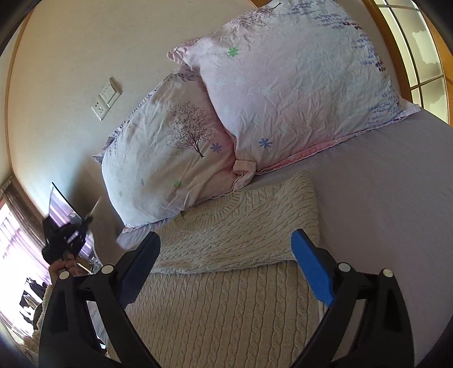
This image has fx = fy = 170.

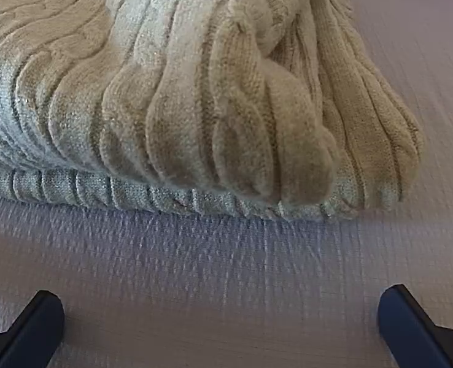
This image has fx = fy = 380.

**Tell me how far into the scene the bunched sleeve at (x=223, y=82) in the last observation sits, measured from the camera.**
0.074m from the camera.

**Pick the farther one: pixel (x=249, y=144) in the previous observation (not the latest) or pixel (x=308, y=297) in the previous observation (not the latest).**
Pixel (x=249, y=144) in the previous observation (not the latest) is the farther one.

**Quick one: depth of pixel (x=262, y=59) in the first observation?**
Maybe 0.248m.

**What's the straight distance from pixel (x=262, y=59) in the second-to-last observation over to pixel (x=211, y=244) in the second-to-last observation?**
Somewhere around 0.347m.

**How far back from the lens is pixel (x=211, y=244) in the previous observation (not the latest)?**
Close to 0.299m.

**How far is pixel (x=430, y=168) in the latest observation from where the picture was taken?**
Estimated at 0.141m.

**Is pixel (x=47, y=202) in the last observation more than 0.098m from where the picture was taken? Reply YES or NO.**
YES.

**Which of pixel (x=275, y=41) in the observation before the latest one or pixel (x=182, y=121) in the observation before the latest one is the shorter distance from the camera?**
It's pixel (x=275, y=41) in the observation before the latest one.

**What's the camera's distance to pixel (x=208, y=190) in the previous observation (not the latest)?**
Looks like 0.412m.

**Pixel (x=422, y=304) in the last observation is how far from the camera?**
It's 0.107m away.

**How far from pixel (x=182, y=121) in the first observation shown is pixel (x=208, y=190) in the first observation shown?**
approx 0.176m

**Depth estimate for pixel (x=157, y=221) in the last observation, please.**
0.128m or so.

